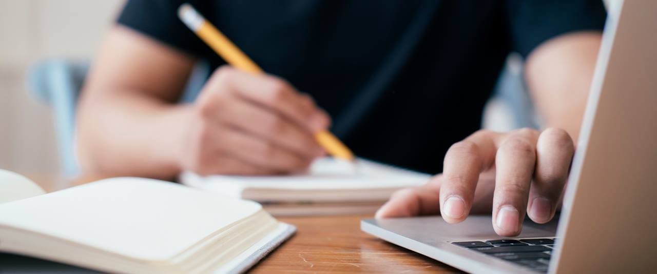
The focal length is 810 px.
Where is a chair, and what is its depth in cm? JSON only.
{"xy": [72, 79], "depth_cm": 75.6}
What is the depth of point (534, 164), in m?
0.268
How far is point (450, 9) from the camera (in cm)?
61.0
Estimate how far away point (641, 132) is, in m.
0.217
